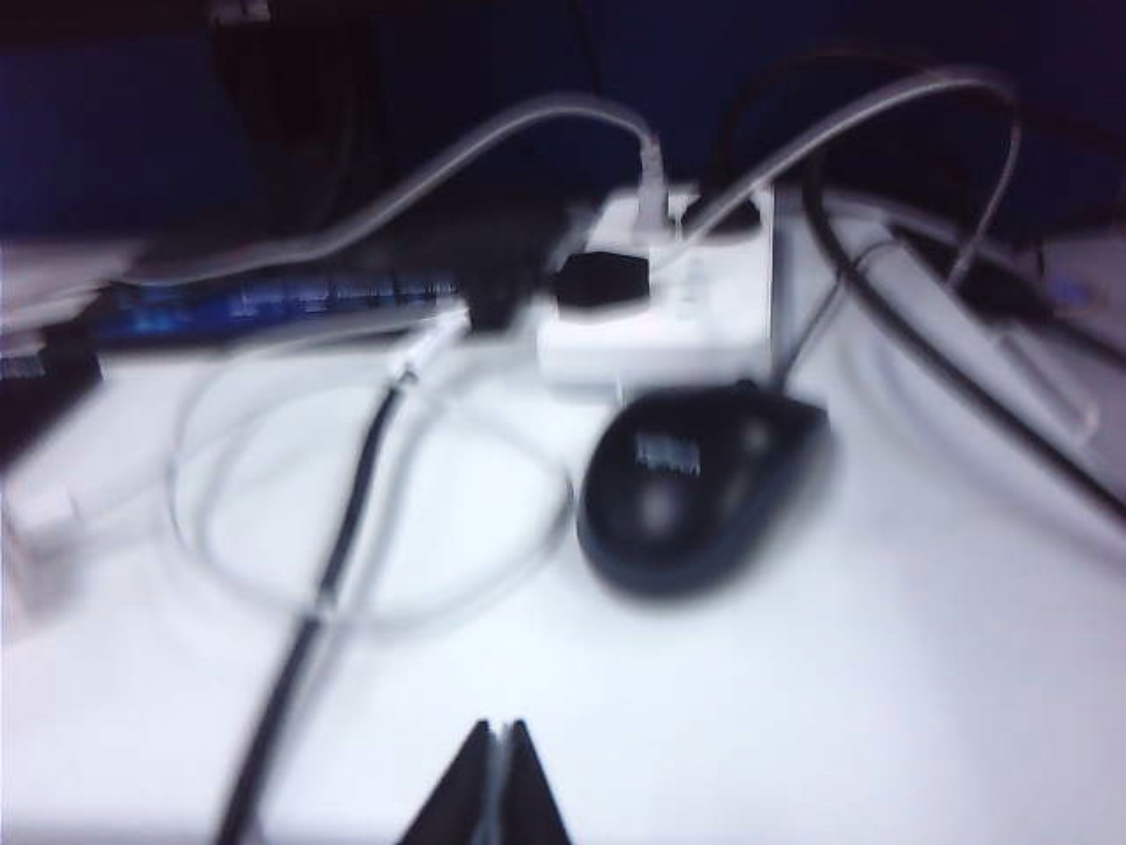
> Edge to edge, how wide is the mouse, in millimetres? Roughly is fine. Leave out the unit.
55
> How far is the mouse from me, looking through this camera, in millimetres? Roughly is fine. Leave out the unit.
222
